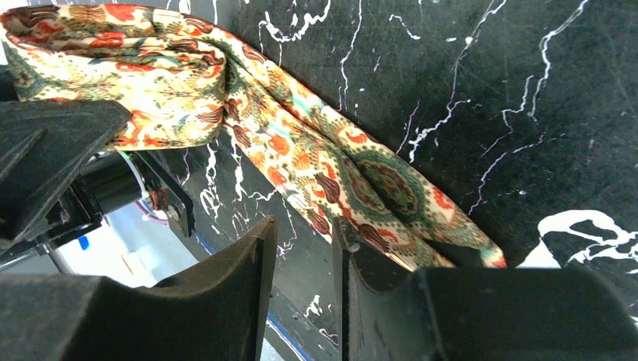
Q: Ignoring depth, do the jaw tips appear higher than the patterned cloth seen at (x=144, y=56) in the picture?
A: no
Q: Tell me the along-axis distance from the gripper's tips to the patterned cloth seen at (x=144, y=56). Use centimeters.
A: 6.2
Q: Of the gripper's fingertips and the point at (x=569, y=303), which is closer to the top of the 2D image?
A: the gripper's fingertips
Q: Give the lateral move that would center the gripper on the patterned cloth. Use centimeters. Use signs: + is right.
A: -7.3
